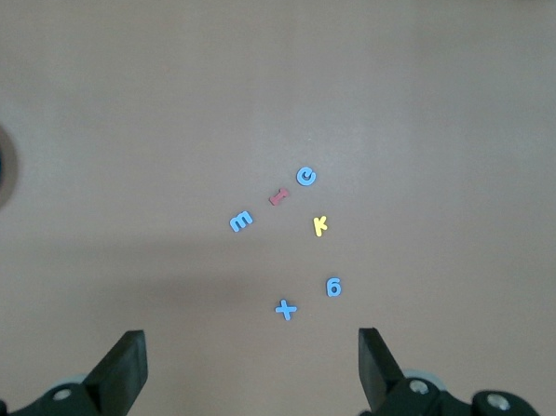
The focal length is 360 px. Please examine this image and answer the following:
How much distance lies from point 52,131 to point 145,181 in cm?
18.2

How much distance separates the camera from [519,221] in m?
0.65

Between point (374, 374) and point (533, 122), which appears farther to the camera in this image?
point (533, 122)

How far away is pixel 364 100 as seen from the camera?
2.065 ft

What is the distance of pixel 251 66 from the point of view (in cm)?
62.1

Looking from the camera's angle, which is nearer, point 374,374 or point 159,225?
point 374,374

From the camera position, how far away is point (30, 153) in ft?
2.03

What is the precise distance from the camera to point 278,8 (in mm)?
617

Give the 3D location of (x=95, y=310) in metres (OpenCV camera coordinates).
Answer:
(-0.324, 0.182, 0.637)

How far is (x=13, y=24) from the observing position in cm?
60.7

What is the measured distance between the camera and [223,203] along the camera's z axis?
0.63 metres

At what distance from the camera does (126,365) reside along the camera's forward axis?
0.13 m

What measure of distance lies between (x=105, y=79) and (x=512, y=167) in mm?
735

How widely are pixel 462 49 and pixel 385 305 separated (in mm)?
476

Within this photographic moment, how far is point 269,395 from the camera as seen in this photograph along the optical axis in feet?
2.15

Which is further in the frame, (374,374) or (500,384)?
(500,384)

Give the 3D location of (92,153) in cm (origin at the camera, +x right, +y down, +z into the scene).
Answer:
(-32.3, -9.6, 62.2)

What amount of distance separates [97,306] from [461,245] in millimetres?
660

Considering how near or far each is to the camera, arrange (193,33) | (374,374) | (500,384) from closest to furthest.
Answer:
(374,374) < (193,33) < (500,384)

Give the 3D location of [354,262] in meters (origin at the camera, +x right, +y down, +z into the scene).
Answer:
(0.136, 0.098, 0.645)

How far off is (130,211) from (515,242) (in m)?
0.69

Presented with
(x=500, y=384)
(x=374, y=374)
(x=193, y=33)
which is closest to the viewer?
(x=374, y=374)

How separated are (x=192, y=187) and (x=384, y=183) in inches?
13.31
